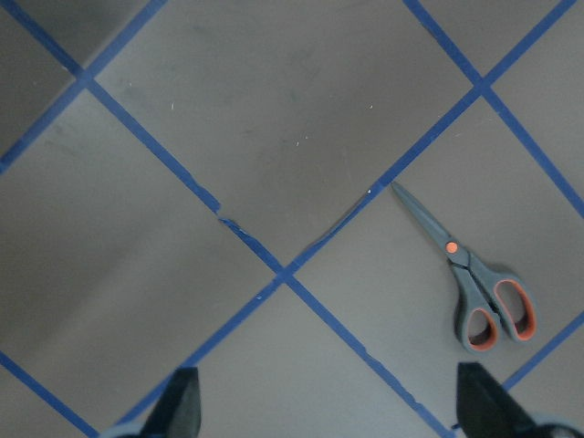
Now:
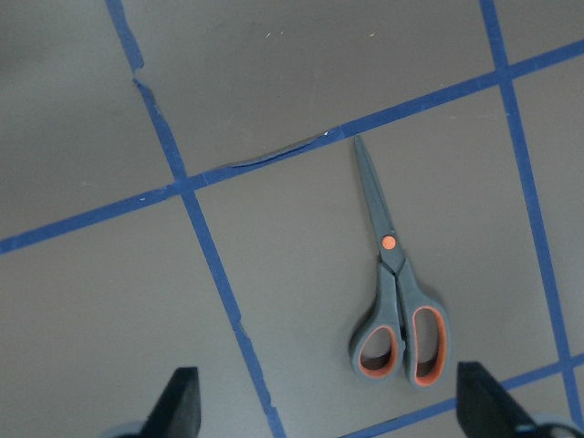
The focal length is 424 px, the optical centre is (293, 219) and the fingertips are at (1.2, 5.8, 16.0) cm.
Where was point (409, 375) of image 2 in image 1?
[512, 336]
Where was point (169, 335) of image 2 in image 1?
[320, 384]
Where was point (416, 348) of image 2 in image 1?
[508, 313]
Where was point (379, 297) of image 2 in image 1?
[463, 290]
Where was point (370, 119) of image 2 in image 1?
[396, 165]
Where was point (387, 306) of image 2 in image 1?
[471, 293]
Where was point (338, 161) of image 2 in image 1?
[386, 206]
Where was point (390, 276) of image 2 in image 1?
[464, 271]
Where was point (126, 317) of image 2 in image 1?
[284, 384]
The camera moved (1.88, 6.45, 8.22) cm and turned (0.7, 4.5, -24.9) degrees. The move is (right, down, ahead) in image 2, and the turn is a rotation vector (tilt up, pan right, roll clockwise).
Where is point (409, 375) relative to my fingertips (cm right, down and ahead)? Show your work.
Match in image 1: (512, 336)
Lens distortion: small
With the camera's turn undone = (512, 336) rotated by (-0.7, -4.5, 24.9) degrees = (405, 410)
Parallax in y = 410 − 375 = 35 px
Pixels from centre = 410 − 219 = 191 px
Depth = (focal length × move down − pixels from centre × move ahead) / parallax = (424 × 6.45 − 191 × 8.22) / 35 = (2734.8 − 1570.02) / 35 = 1164.78 / 35 = 33.3 cm
Right of the camera = (x − centre x) × depth / focal length = (409 − 293) × 33.3 / 424 = 9.1 cm
Down from the camera = (y − centre y) × depth / focal length = (375 − 219) × 33.3 / 424 = 12.3 cm
From the fingertips = (right, down, depth) − fingertips = (9.1, 12.3, 33.3) − (1.2, 5.8, 16.0) = (7.9, 6.5, 17.3) cm
Between the fingers? no
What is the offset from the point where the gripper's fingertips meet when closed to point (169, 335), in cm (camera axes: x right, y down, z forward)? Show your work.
Match in image 1: (320, 384)
Lens distortion: small
With the camera's turn undone = (320, 384) rotated by (-0.7, -4.5, 24.9) degrees = (214, 379)
Parallax in x = 214 − 169 = 45 px
Pixels from centre = 214 − 293 = -79 px
Depth = (focal length × move right − pixels from centre × move ahead) / parallax = (424 × 1.88 − (-79) × 8.22) / 45 = (797.12 − (-649.38)) / 45 = 1446.5 / 45 = 32.1 cm
Right of the camera = (x − centre x) × depth / focal length = (169 − 293) × 32.1 / 424 = -9.4 cm
Down from the camera = (y − centre y) × depth / focal length = (335 − 219) × 32.1 / 424 = 8.8 cm
From the fingertips = (right, down, depth) − fingertips = (-9.4, 8.8, 32.1) − (1.2, 5.8, 16.0) = (-10.6, 3.0, 16.1) cm
Between the fingers? no
